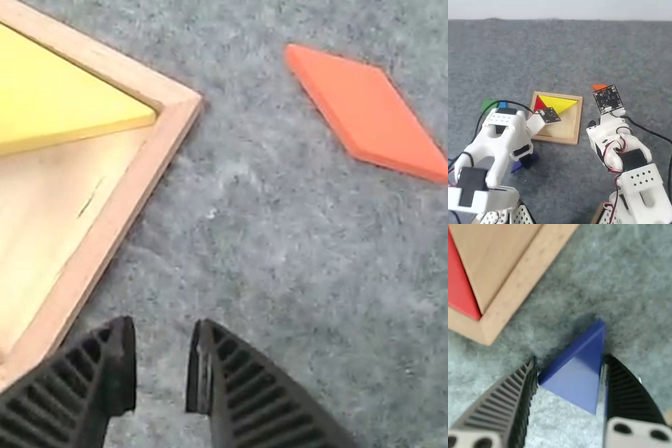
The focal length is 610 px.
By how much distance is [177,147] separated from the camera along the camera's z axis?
0.720 feet

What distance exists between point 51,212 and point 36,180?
0.044ft

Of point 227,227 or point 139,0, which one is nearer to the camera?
point 227,227

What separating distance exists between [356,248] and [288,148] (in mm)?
43

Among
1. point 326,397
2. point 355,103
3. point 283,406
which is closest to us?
point 283,406

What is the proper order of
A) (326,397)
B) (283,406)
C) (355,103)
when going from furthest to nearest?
(355,103) > (326,397) > (283,406)

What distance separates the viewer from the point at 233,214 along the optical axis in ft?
0.704

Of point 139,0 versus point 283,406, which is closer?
point 283,406

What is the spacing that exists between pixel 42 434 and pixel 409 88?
0.645 feet

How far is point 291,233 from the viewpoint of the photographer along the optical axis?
215 millimetres

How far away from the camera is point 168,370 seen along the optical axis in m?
0.195

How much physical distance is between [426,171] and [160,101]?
0.316ft

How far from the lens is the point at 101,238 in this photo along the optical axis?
200 millimetres

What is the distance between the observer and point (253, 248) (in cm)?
21.2

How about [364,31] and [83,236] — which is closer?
[83,236]

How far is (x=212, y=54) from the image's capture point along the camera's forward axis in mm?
235

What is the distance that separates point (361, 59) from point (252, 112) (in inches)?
1.92

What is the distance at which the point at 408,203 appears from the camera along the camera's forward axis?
0.737ft

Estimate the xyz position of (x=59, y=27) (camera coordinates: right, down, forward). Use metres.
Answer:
(-0.060, -0.072, 0.221)

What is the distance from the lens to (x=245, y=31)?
24.0 centimetres

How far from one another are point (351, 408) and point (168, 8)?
16.0cm

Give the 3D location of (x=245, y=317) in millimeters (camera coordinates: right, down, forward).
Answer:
(7, 31, 204)

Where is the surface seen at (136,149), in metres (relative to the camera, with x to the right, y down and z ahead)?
(-0.031, -0.026, 0.215)
